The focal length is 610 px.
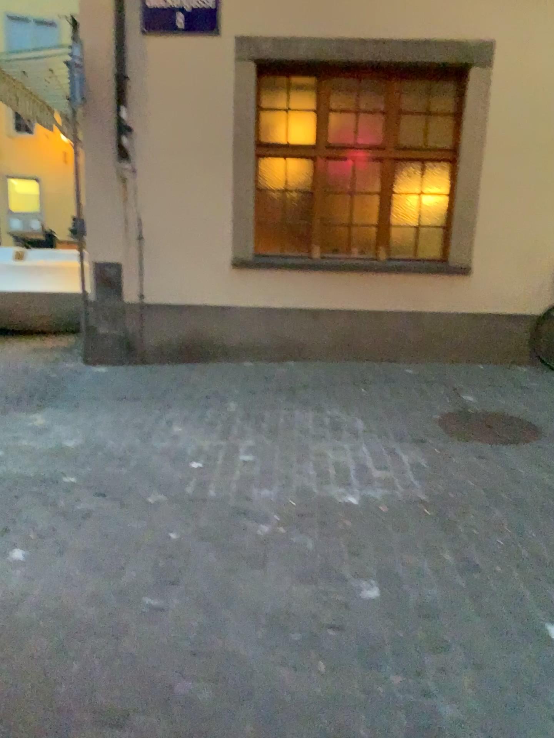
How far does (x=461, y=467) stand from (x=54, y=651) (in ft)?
8.43

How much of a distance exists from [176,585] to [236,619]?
0.34 m

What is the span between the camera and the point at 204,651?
2021mm

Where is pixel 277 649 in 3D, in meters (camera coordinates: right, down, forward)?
(0.00, 0.95, 2.04)

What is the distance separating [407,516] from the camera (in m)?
3.06

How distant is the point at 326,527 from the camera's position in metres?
2.91

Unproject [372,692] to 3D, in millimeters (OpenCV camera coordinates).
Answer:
(290, 997, 1849)

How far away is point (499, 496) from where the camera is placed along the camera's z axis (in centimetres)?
332

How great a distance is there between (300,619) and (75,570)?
0.97 metres

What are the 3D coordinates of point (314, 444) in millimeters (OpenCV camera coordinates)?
(264, 567, 4188)

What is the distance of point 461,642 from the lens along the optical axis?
2.07 meters

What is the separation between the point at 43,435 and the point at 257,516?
2.04 meters

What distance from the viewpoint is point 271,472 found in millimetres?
3641

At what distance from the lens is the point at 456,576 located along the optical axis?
2496 millimetres

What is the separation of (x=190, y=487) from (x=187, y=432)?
1.07m

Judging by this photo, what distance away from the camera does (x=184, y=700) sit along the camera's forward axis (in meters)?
1.82

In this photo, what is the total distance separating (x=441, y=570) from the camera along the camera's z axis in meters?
2.54
